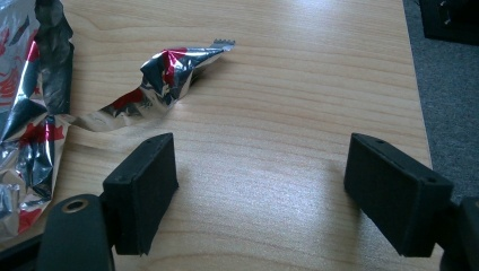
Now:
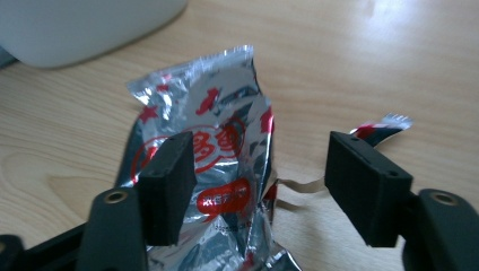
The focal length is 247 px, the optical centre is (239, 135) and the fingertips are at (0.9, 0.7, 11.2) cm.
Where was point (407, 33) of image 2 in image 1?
out of view
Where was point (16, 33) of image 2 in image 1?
out of view
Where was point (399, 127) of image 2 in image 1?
[219, 48]
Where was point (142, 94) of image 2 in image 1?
out of view
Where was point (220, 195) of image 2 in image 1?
out of view
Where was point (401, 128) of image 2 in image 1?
[223, 50]
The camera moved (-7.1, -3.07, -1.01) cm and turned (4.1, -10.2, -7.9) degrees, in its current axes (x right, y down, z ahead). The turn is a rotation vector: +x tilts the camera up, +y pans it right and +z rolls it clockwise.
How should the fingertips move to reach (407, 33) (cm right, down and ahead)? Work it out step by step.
Match in image 1: out of view, so can't triangulate
Depth by eye ≈ 20.3 cm
Right of the camera ≈ 14.0 cm
Down from the camera ≈ -8.5 cm
From the fingertips = (right, down, depth) − fingertips = (14.0, -8.5, 20.3) − (0.9, 0.7, 11.2) = (13.1, -9.2, 9.1) cm
Between the fingers? no
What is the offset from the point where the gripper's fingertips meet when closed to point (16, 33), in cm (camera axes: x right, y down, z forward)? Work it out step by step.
Match in image 1: out of view, so can't triangulate
Depth by eye ≈ 18.5 cm
Right of the camera = (x − centre x) × depth ÷ focal length = (16 − 239) × 18.5 ÷ 247 = -16.7 cm
Down from the camera = (y − centre y) × depth ÷ focal length = (33 − 135) × 18.5 ÷ 247 = -7.6 cm
From the fingertips = (right, down, depth) − fingertips = (-16.7, -7.6, 18.5) − (0.9, 0.7, 11.2) = (-17.6, -8.3, 7.3) cm
Between the fingers? no
